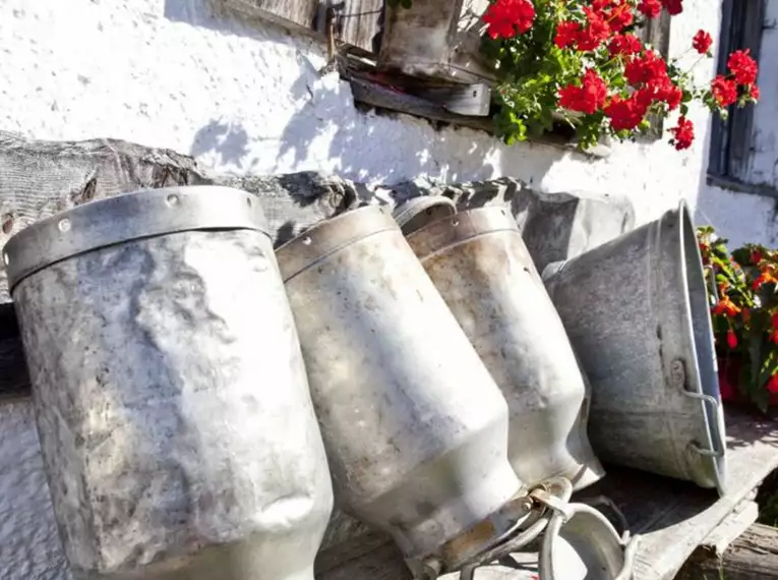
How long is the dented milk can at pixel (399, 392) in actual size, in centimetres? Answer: Probably 47.4 centimetres.
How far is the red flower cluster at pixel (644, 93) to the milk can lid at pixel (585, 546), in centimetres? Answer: About 100.0 centimetres, straight-line.
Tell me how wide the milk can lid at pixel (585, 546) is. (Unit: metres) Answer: 0.135 metres, roughly.
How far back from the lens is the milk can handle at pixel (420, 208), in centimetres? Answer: Approximately 187.1 centimetres.
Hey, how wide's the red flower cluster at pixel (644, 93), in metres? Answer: Around 0.163 metres, I'd say.
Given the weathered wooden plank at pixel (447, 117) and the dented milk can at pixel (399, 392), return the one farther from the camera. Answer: Farther: the weathered wooden plank
